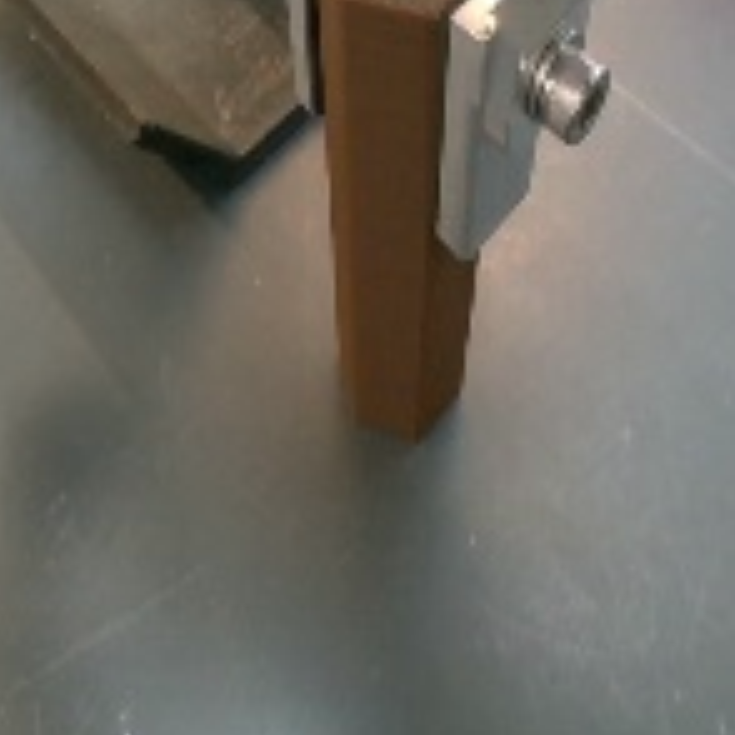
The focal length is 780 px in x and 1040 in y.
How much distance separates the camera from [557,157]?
231 millimetres

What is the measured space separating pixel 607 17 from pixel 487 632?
0.533ft

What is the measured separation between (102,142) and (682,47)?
0.614ft

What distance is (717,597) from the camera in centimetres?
17.8

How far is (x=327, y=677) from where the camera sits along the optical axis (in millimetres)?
174

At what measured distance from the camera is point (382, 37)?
0.401ft

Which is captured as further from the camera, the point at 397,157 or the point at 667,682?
the point at 667,682

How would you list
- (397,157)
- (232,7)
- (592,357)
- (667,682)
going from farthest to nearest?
(232,7)
(592,357)
(667,682)
(397,157)

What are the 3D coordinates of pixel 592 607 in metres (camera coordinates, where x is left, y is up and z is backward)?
(-0.051, -0.040, -0.178)

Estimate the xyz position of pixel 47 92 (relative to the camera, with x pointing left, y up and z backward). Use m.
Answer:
(0.103, 0.067, -0.247)

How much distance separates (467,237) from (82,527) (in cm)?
10.9

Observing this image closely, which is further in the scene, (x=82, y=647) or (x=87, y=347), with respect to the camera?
(x=87, y=347)

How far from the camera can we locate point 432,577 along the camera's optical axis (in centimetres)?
18.2

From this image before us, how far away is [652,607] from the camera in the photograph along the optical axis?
7.01 inches

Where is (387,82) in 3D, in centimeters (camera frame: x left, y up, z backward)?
(-0.3, 3.6, -12.8)

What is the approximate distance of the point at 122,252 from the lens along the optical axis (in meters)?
0.221

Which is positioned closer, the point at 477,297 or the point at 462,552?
the point at 462,552

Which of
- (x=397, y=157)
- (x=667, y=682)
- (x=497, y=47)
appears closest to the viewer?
(x=497, y=47)

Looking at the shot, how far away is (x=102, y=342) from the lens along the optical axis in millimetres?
209

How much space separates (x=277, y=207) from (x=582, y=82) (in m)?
0.130

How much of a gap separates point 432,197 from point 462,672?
0.261 feet

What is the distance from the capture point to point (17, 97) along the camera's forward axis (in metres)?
0.247
